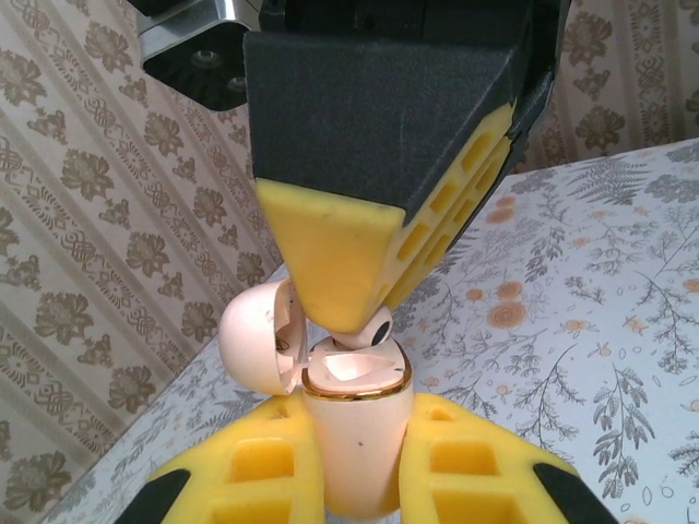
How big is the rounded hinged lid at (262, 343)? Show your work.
Physical size ≈ 2.1 cm
Opposite edges: (262, 284), (262, 392)
Size in the image = 392 − 284 = 108 px
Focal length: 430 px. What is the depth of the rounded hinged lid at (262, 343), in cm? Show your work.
Distance = focal length × physical size / size in the image = 430 × 2.1 / 108 = 8.4 cm
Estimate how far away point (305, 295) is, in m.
0.101
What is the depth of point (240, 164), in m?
0.798
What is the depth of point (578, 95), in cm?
64.7
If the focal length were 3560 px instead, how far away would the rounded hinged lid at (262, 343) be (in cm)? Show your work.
Distance = focal length × physical size / size in the image = 3560 × 2.1 / 108 = 69.2 cm
